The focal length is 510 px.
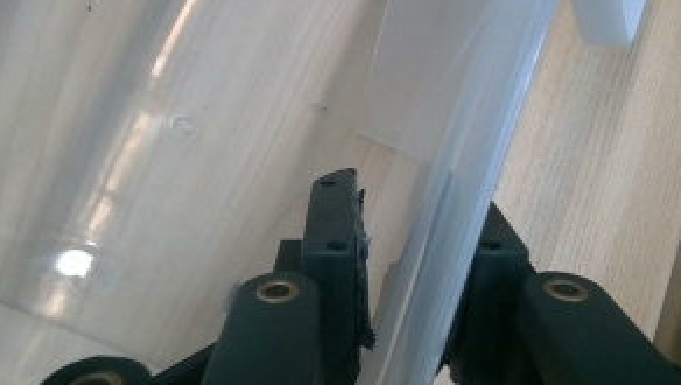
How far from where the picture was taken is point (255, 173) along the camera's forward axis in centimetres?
16.4

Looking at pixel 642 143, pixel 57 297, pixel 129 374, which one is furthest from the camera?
pixel 642 143

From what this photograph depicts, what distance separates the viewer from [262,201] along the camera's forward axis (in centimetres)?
16.3

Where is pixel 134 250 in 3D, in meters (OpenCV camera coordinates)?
(-0.064, 0.018, 0.158)

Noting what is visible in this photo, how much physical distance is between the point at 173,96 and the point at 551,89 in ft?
0.422

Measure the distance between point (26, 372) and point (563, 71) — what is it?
200 mm

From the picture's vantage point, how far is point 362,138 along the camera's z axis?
168 millimetres

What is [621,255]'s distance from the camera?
16.6 centimetres

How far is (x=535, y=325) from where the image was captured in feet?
0.228

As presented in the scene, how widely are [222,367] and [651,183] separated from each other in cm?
16.7

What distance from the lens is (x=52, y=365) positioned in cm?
15.0

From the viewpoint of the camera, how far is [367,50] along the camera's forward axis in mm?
175

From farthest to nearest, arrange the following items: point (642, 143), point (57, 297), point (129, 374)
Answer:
point (642, 143), point (57, 297), point (129, 374)

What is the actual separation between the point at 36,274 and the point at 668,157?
0.212 m

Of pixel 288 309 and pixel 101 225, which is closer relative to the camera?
pixel 288 309

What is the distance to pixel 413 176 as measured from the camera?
166 millimetres

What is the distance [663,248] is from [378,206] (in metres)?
0.098

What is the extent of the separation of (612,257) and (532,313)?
0.114 metres

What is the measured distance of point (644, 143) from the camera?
174 millimetres

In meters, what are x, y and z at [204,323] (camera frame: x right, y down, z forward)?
(-0.042, 0.040, 0.154)

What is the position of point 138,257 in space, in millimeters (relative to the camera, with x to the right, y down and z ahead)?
(-63, 20, 157)

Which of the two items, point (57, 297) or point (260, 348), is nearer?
point (260, 348)

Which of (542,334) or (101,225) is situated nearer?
(542,334)
